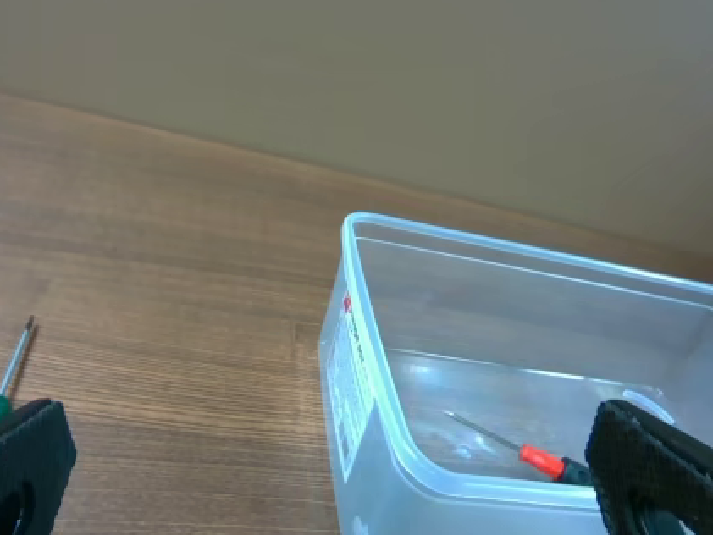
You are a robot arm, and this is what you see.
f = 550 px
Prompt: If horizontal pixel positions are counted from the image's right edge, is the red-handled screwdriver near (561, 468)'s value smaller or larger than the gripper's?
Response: Smaller

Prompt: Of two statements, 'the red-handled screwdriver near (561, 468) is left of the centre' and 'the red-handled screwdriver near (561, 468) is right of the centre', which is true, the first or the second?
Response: The second

